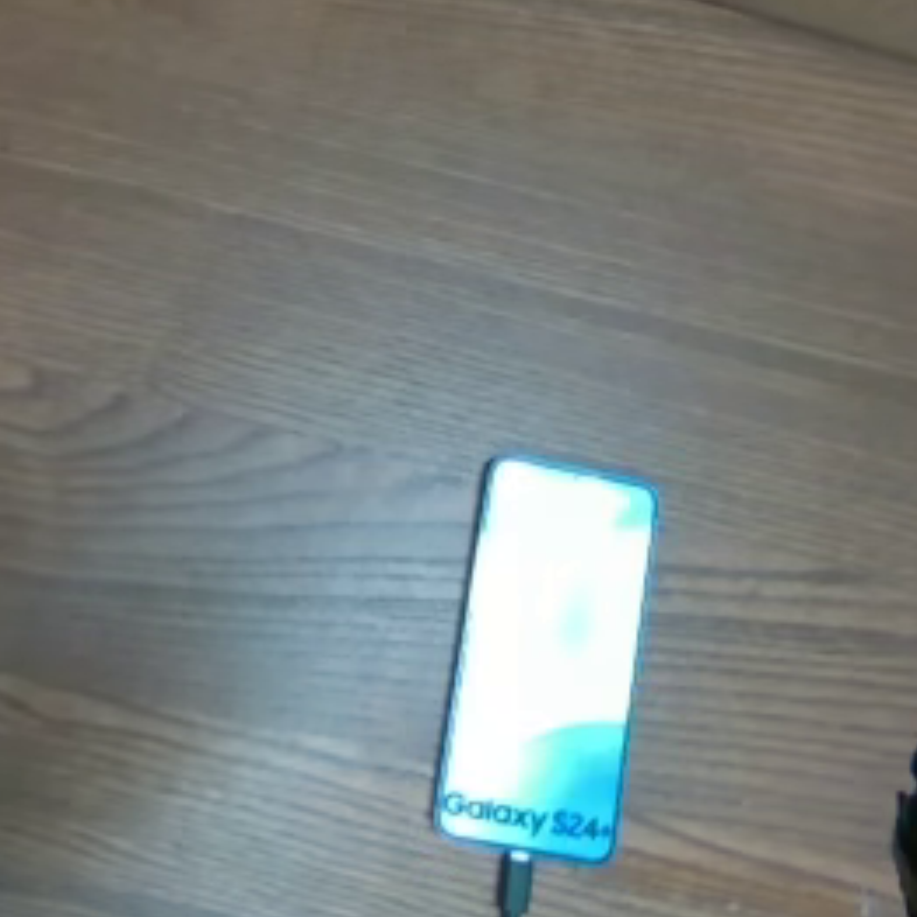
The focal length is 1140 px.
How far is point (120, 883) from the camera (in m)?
0.444
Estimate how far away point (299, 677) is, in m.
0.467
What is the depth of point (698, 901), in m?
0.470
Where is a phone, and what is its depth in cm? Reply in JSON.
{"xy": [568, 519], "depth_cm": 48.6}
